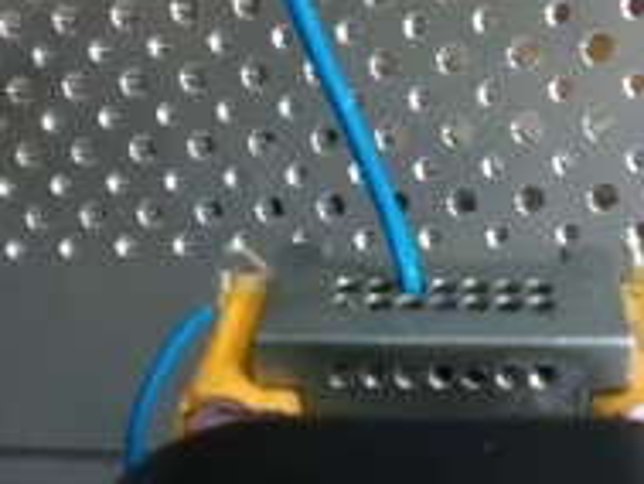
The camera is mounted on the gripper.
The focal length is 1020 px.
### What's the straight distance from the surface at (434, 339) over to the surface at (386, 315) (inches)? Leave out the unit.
0.3

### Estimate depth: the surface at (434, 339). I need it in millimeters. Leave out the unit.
116

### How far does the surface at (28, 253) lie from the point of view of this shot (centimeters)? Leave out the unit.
37.0

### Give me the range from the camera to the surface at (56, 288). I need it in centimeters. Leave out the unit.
36.8

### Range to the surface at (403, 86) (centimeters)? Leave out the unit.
31.2

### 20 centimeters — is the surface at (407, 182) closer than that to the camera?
no

